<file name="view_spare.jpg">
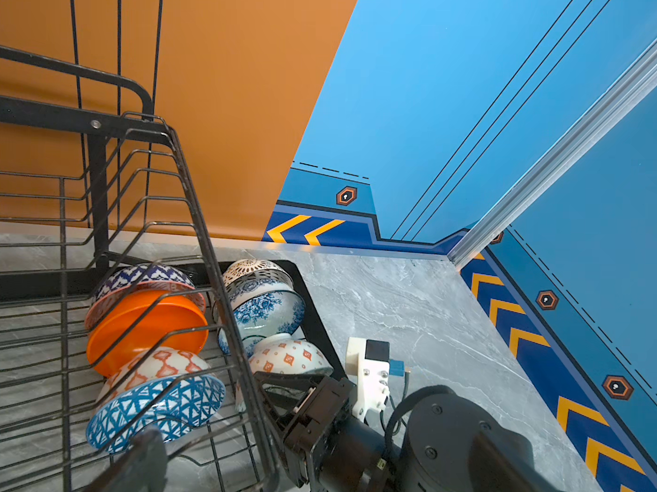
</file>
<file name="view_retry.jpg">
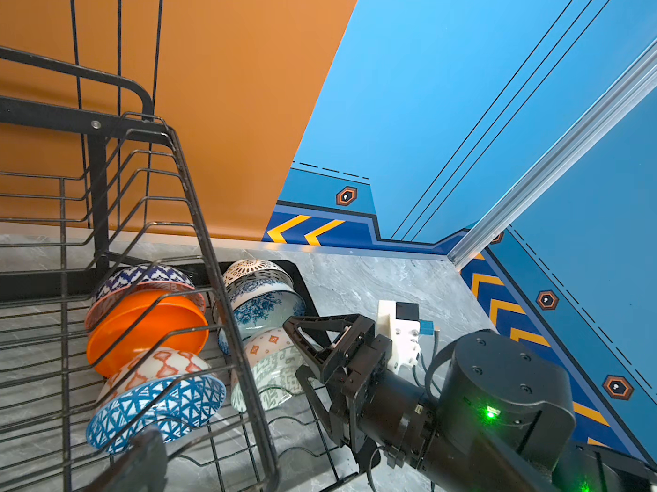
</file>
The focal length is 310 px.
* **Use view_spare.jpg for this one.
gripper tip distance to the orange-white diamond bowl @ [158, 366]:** 0.225 m
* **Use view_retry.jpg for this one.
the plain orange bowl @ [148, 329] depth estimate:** 0.303 m
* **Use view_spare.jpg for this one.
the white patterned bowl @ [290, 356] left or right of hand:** left
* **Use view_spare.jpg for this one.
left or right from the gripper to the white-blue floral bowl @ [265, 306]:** left
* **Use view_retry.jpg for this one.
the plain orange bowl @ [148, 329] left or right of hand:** left
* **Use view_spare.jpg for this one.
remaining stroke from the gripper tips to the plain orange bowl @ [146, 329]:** 0.187 m
